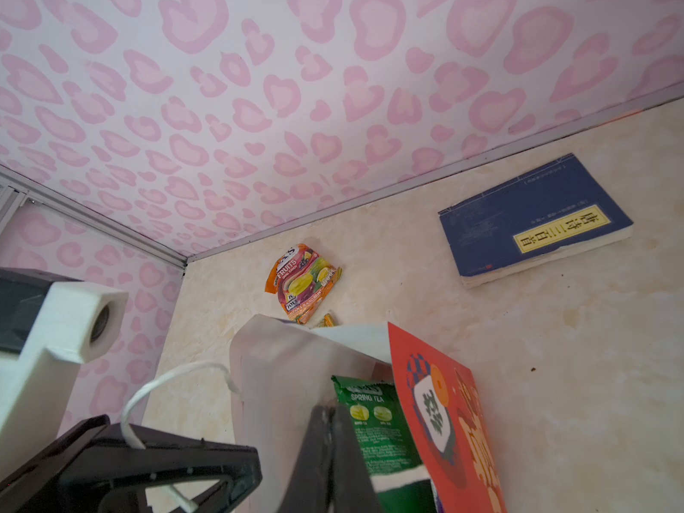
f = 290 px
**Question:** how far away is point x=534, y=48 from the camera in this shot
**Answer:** 14.7 in

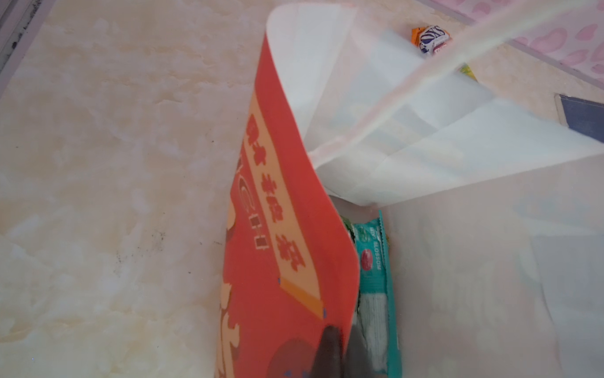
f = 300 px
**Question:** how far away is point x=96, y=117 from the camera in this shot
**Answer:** 13.0 in

